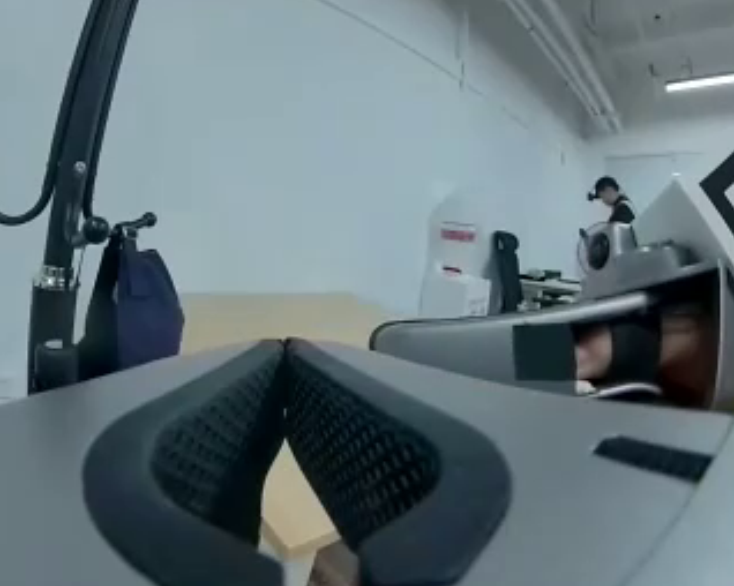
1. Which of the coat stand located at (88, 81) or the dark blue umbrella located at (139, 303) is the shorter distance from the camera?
The coat stand
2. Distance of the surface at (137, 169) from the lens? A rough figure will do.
About 38 in
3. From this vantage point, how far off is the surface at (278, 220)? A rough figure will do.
About 56 in
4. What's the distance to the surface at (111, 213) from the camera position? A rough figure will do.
About 38 in
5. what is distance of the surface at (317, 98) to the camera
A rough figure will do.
About 56 in
